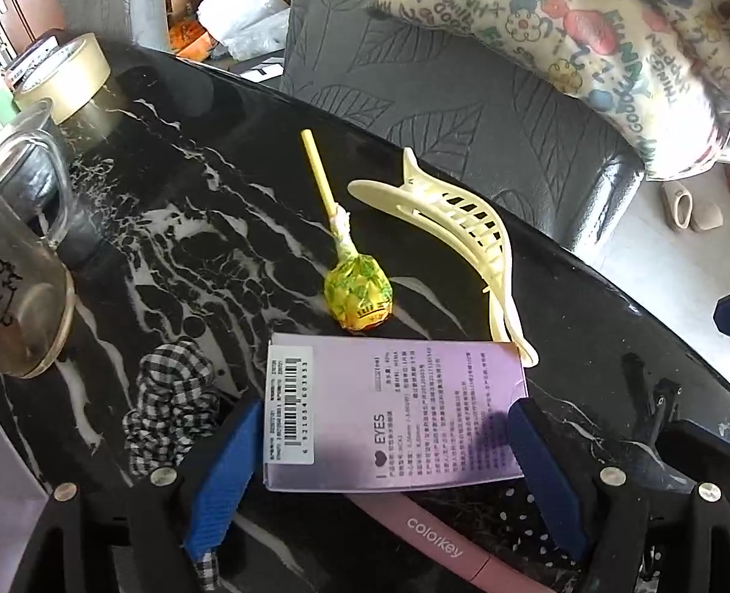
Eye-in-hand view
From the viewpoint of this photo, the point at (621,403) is 0.133 m away.
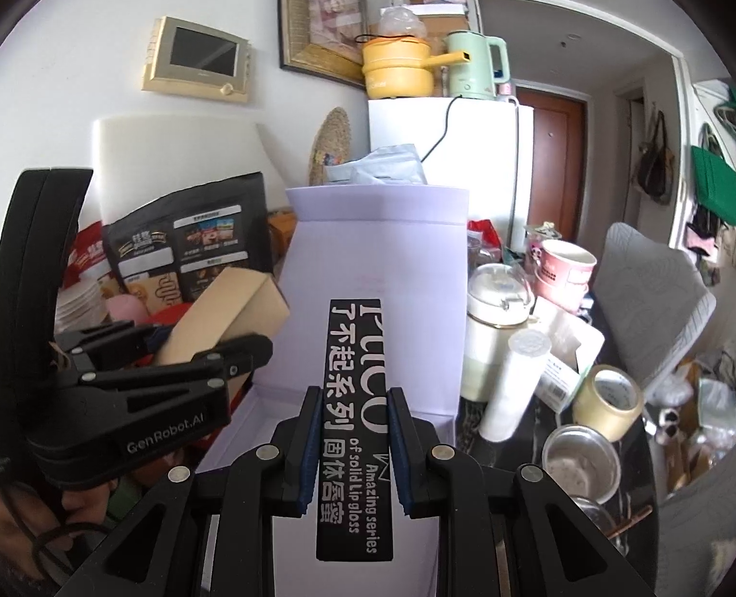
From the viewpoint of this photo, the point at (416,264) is 0.331 m away.
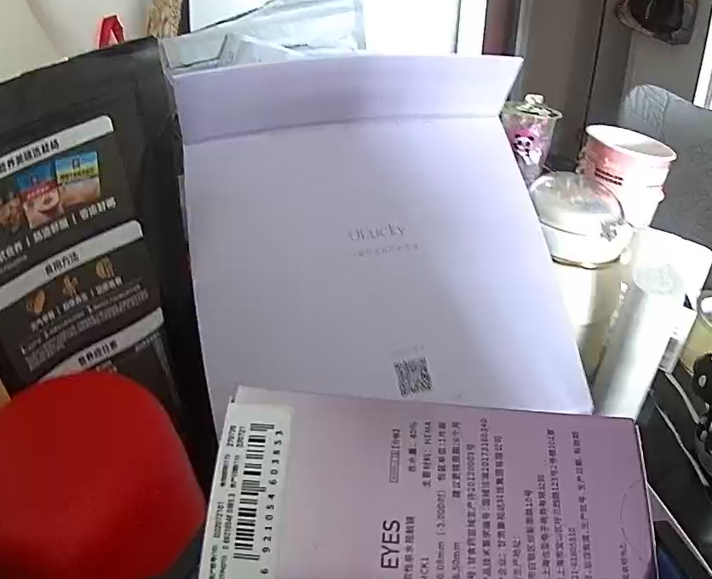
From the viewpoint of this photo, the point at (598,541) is 0.084 m away.
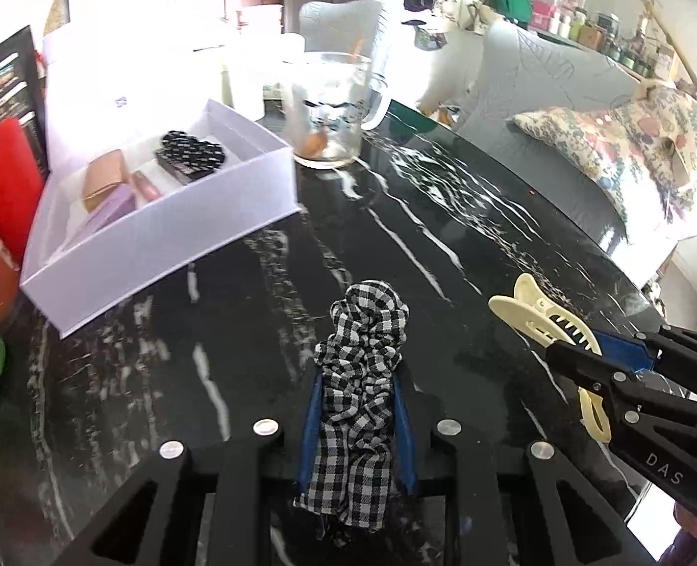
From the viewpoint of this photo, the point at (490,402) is 0.152 m away.
